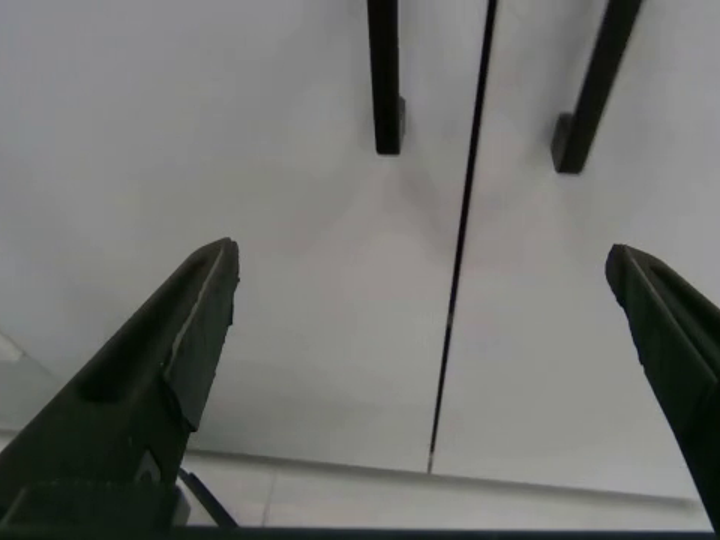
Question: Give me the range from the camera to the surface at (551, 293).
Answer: 29.5 cm

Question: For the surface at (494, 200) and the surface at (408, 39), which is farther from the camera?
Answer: the surface at (494, 200)

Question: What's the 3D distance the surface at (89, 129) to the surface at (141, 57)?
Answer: 5.9 cm

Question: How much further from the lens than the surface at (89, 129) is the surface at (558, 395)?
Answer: 14.2 cm

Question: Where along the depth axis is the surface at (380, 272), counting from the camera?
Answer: 31.0 cm

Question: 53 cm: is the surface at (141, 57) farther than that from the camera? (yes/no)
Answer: no

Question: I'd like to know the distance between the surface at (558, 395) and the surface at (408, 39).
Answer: 31.6 cm

